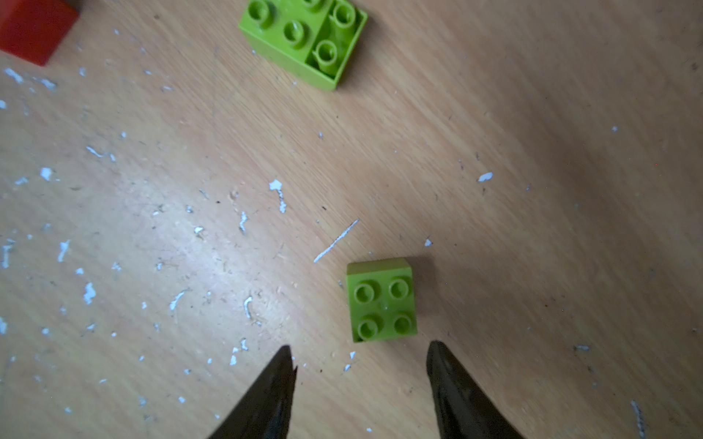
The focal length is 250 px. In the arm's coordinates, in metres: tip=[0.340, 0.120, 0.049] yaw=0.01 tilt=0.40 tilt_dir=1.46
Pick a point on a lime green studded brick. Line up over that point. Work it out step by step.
Lime green studded brick: pixel (379, 281)
Where the gripper would land: (355, 330)
Offset right in the picture: about 0.011 m
Offset up in the picture: about 0.022 m
Picture right, in the arm's axes = (cos(yaw), sin(yaw)) = (cos(0.01), sin(0.01)) = (1.000, 0.010)
Picture up, in the arm's axes = (-sin(yaw), cos(yaw)) = (-0.010, 1.000)
Move = offset right * picture right + offset up * picture up = 0.011 * (1.000, 0.010) + 0.022 * (-0.010, 1.000) = (0.011, 0.022) m
Goal = tip + move = (0.340, 0.120) + (0.011, 0.022) = (0.351, 0.142) m
Distance to move = sqrt(0.011^2 + 0.022^2) = 0.025 m
Already lined up (within 0.02 m)? 0.025 >= 0.02, so no
